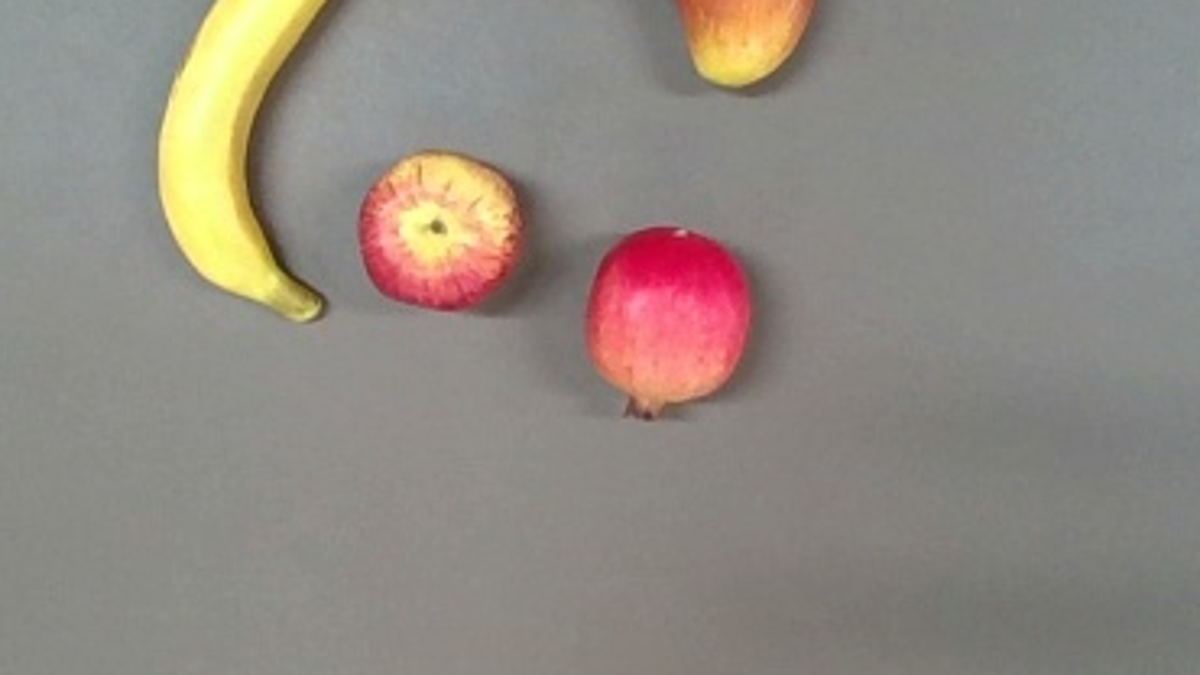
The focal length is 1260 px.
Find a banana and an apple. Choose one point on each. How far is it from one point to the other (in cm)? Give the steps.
Banana: pixel (241, 98), depth: about 57.7 cm
Apple: pixel (439, 235), depth: about 55.0 cm
Offset across the image: about 11.6 cm
Depth offset = 57.7 - 55.0 = 2.7 cm
Straight-line distance = sqrt(offset across the image^2 + depth offset^2) = sqrt(11.6^2 + 2.7^2) = 11.9 cm
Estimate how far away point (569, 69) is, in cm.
59.5
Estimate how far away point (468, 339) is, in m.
0.624
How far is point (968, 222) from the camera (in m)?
0.595
